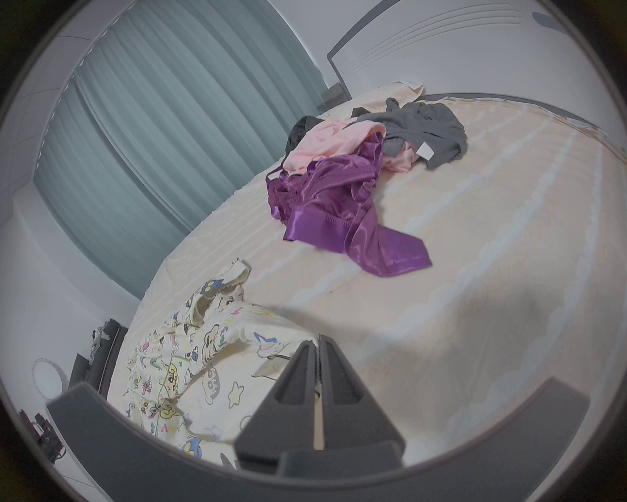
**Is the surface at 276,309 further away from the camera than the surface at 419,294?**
Yep.

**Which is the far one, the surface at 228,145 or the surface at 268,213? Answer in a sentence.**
Between the surface at 268,213 and the surface at 228,145, the one that lies farther from the camera is the surface at 228,145.

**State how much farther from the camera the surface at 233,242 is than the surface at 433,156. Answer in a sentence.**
Compared with the surface at 433,156, the surface at 233,242 is farther from the lens by 21.4 centimetres.

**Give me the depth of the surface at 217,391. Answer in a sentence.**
The depth of the surface at 217,391 is 11.1 centimetres.

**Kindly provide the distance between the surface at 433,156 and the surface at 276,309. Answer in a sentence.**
The Euclidean distance from the surface at 433,156 to the surface at 276,309 measures 27.9 centimetres.

